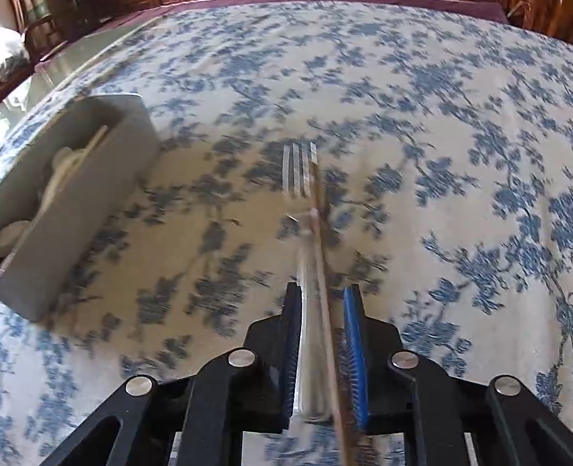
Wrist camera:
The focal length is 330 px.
Query: I'd like to know which is nearer the camera: the spot at x=482, y=11 or the spot at x=528, y=322.
A: the spot at x=528, y=322
B: the spot at x=482, y=11
Result: A
Query: What's the depth of the spot at x=88, y=51 in this frame?
A: 63.7 cm
B: 19.3 cm
C: 28.7 cm
D: 42.7 cm
Result: A
Query: depth check: the spot at x=292, y=217 vs the spot at x=553, y=356, which is farther
A: the spot at x=292, y=217
B: the spot at x=553, y=356
Result: A
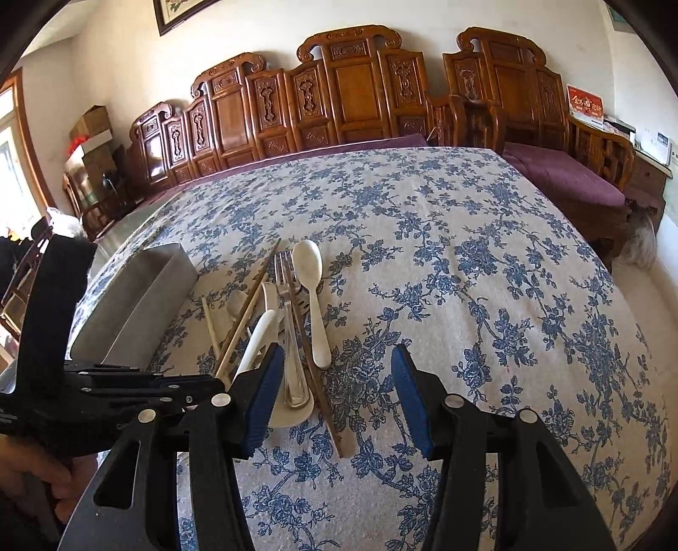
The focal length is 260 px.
Query: I'd like to know which is nearer the camera: the spot at x=418, y=230 or the spot at x=119, y=249.
A: the spot at x=418, y=230
B: the spot at x=119, y=249
Result: A
Query: What's the depth of the spot at x=287, y=159 in this frame?
A: 77.9 cm
B: 36.8 cm
C: 53.5 cm
D: 113.4 cm
Result: D
Query: depth check: the spot at x=414, y=70 vs the spot at x=194, y=429, which is farther
A: the spot at x=194, y=429
B: the spot at x=414, y=70
Result: B
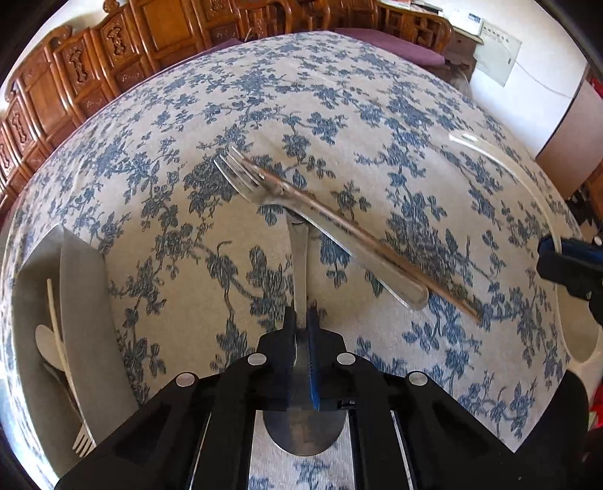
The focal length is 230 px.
Query: I'd like to know which is nearer the camera: the spot at x=217, y=353 or the spot at x=206, y=71.
A: the spot at x=206, y=71
B: the spot at x=217, y=353
Result: B
Query: What's the depth of the spot at x=382, y=85 in this frame?
A: 15.5 cm
B: 24.3 cm
Result: B
Query: depth check: the spot at x=248, y=348 vs the spot at x=334, y=73, which is farther
A: the spot at x=334, y=73
B: the spot at x=248, y=348
Result: A
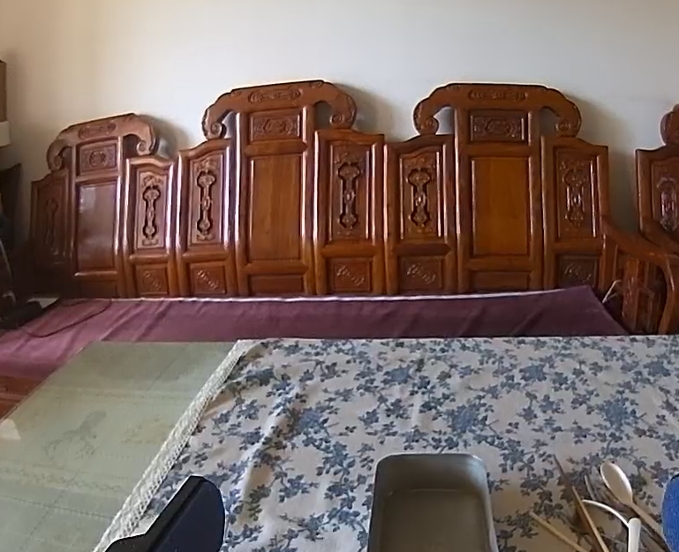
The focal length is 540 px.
Query: I'd like to know which is nearer the camera: the spot at x=405, y=400 or the spot at x=94, y=475.
A: the spot at x=405, y=400
B: the spot at x=94, y=475
Result: B
Query: What's the depth of the spot at x=194, y=64 in this frame?
A: 178.3 cm
B: 261.6 cm
Result: A
Query: depth check: the spot at x=12, y=218 vs the spot at x=671, y=324, which is farther
A: the spot at x=671, y=324
B: the spot at x=12, y=218
Result: B
